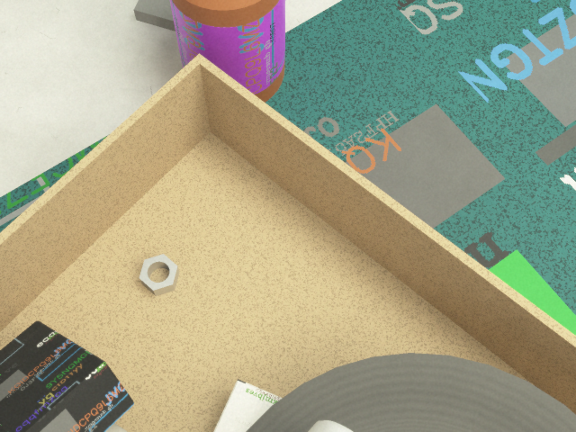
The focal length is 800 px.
Operator: Based on this photo, what's the distance between the surface at 359,298 and the nut at 156,265? [mm]
Robot: 116 millimetres
Operator: Based on this photo, what's the distance between the surface at 303,334 and the surface at 169,285? [mm]
Robot: 79 millimetres
Operator: Based on this photo, what's the distance between the surface at 466,420 and the surface at 166,294? [mm]
Robot: 182 millimetres
Operator: Based on this photo, what's the distance between the surface at 529,38 and the surface at 171,319? [mm]
Robot: 298 millimetres
